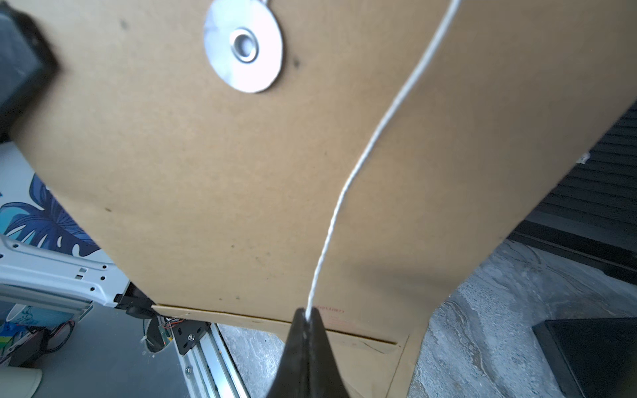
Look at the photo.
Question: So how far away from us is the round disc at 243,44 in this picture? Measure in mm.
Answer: 69 millimetres

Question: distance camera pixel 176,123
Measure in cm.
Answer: 8.9 centimetres

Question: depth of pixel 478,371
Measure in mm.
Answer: 298 millimetres

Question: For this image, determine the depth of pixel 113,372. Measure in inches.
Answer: 19.3 inches

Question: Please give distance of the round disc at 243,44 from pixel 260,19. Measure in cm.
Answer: 0.9 centimetres

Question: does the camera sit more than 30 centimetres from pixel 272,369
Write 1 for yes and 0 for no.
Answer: 1

